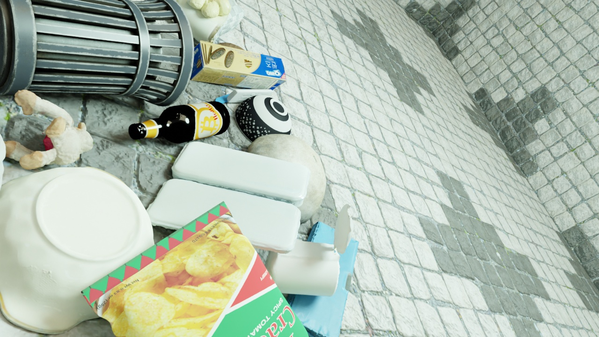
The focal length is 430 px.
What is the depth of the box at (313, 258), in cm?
60.5
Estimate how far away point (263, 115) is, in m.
0.828
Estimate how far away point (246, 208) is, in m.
0.611
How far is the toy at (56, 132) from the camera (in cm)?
51.6
